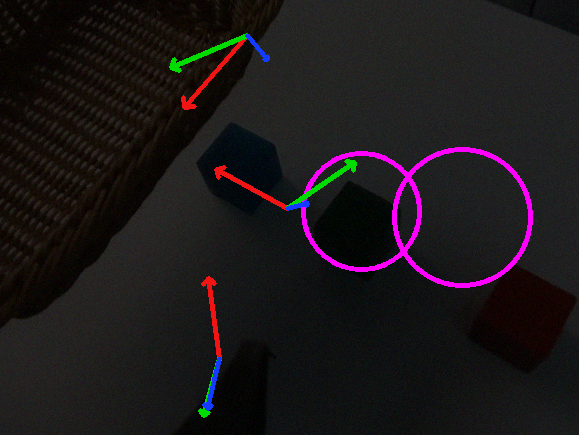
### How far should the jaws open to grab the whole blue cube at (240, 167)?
6.5 cm

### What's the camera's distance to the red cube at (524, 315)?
36.3 cm

